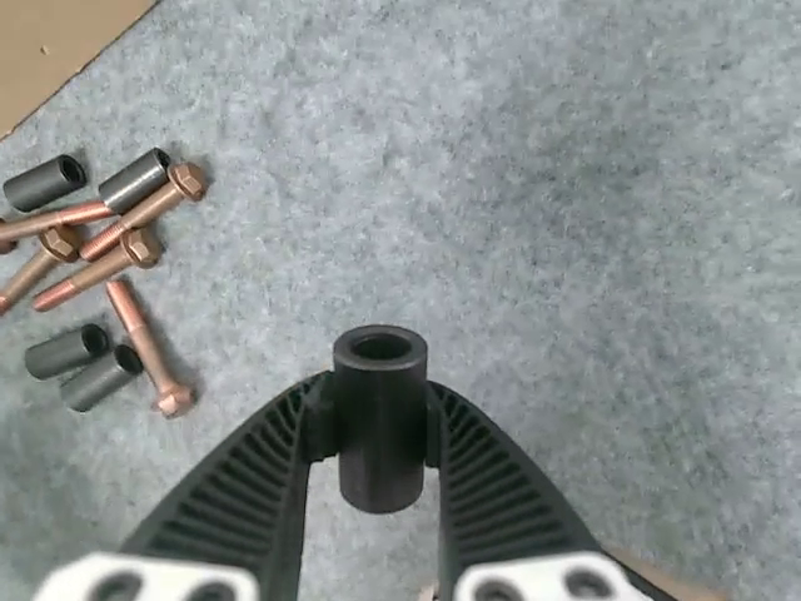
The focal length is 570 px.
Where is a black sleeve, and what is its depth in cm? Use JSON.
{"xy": [379, 438], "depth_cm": 11.9}
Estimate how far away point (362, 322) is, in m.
0.260
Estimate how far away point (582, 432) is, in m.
0.238
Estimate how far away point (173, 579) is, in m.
0.073
